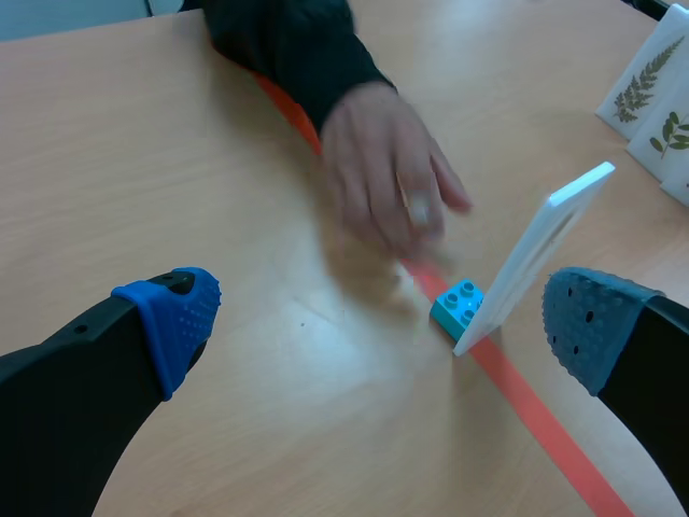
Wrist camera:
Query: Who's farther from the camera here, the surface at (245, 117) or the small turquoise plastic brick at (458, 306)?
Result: As for the surface at (245, 117) and the small turquoise plastic brick at (458, 306), the farther away is the surface at (245, 117).
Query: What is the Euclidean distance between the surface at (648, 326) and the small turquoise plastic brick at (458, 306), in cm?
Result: The segment joining the surface at (648, 326) and the small turquoise plastic brick at (458, 306) has a length of 20.5 centimetres.
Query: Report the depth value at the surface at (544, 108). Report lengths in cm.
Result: The camera sees the surface at (544, 108) at a depth of 43.8 centimetres.
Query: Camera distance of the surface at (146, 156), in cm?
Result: The surface at (146, 156) sits 36.0 centimetres from the camera.
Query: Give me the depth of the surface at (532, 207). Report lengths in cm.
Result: From the lens, the surface at (532, 207) is about 35.9 centimetres away.
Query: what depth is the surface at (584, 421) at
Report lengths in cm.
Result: Seen from the camera, the surface at (584, 421) lies at a depth of 26.2 centimetres.
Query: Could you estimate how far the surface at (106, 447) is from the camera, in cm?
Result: In this image, the depth of the surface at (106, 447) is roughly 7.7 centimetres.
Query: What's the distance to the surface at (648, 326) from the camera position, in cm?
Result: The z-distance from the camera to the surface at (648, 326) is 7.8 centimetres.
